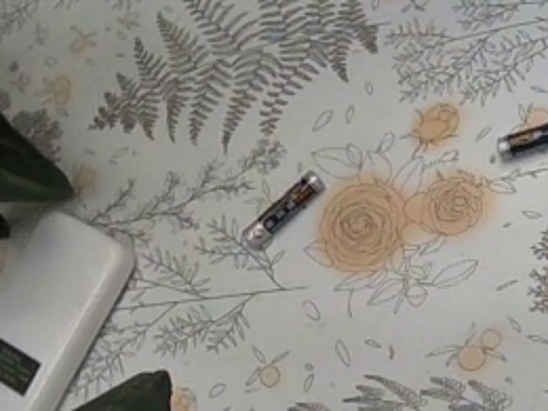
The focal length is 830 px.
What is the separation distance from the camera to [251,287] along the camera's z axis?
0.378 meters

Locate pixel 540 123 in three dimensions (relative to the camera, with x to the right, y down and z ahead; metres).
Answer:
(0.114, -0.035, 0.347)

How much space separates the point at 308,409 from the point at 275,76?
0.162 m

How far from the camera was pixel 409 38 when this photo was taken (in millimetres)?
388

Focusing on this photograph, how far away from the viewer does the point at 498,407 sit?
0.313 m

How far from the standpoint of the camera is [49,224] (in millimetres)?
422

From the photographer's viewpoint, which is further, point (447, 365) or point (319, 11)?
point (319, 11)

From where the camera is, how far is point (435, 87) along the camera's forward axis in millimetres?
374

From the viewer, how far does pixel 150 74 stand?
445 millimetres

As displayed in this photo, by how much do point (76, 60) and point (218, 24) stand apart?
0.083m

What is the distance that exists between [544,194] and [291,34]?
0.500ft

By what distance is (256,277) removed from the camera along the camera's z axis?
0.379 metres

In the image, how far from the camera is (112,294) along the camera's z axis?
1.327 ft

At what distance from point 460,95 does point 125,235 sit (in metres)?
0.175

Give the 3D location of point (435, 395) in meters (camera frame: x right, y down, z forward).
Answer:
(0.065, 0.077, 0.326)

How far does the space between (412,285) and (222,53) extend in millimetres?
160

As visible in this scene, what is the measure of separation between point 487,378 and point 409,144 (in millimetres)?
111

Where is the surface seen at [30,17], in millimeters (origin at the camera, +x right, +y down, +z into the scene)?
(-132, -102, 495)

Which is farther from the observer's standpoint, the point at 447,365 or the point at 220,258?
the point at 220,258

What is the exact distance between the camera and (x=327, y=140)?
38.8 cm
